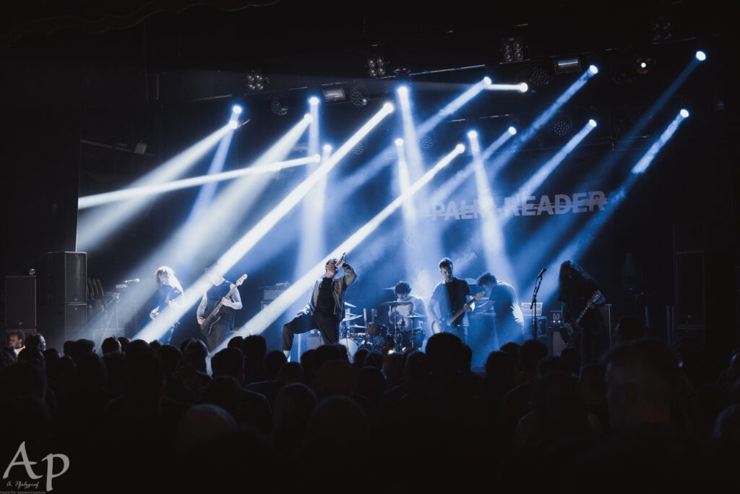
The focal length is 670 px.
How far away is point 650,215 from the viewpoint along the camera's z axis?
14.2m

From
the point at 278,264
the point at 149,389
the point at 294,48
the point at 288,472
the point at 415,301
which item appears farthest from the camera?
the point at 278,264

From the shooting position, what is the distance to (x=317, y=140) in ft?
52.4

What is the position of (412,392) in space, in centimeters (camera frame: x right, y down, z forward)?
(22, 75, 343)

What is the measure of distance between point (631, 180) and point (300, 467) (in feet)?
44.5

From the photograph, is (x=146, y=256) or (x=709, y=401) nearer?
(x=709, y=401)

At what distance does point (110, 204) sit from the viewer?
14234 millimetres

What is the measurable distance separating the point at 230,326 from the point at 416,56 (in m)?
6.17

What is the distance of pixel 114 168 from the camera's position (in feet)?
47.3

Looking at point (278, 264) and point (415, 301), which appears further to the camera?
point (278, 264)

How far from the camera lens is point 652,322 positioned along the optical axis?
1366cm

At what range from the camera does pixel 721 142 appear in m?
13.4

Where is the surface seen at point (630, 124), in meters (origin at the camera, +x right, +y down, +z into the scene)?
(5.32, -2.51, 13.63)

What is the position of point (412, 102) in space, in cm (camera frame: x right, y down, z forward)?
(96, -324, 1497)

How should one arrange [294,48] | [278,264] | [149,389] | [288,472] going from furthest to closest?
[278,264], [294,48], [149,389], [288,472]

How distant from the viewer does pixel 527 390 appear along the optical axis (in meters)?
4.12

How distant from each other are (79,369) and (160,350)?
1587 millimetres

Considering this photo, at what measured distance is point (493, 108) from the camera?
14.4m

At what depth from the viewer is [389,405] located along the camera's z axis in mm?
3609

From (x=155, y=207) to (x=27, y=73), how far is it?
4514 millimetres

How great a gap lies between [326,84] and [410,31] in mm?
2428

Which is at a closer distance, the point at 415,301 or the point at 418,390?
the point at 418,390

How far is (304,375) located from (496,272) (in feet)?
34.3
